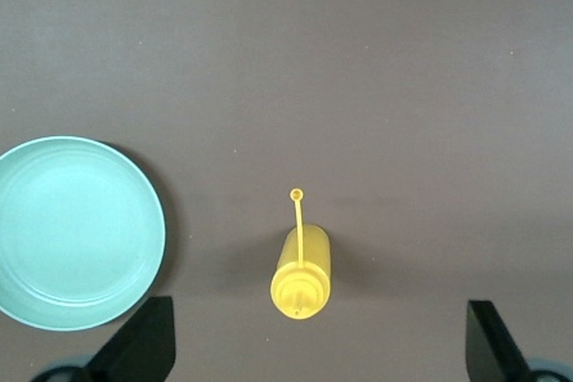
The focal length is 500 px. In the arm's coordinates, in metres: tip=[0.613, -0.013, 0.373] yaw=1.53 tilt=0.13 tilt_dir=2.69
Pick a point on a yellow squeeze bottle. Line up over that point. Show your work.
Yellow squeeze bottle: pixel (300, 284)
Where the gripper would land: (326, 186)
Offset right in the picture ≈ -0.021 m
Offset up in the picture ≈ -0.061 m
Picture right, in the arm's axes = (cos(yaw), sin(yaw)) = (cos(1.53), sin(1.53)) = (0.041, 0.999)
Picture up, in the arm's axes = (-sin(yaw), cos(yaw)) = (-0.999, 0.041)
Move = offset right * picture right + offset up * picture up = -0.021 * (0.041, 0.999) + (-0.061) * (-0.999, 0.041) = (0.060, -0.023) m
New position = tip + move = (0.613, -0.013) + (0.060, -0.023) = (0.673, -0.036) m
Distance to move = sqrt(0.060^2 + (-0.023)^2) = 0.064 m
Lined up before moving (within 0.02 m)? 0.064 >= 0.02, so no
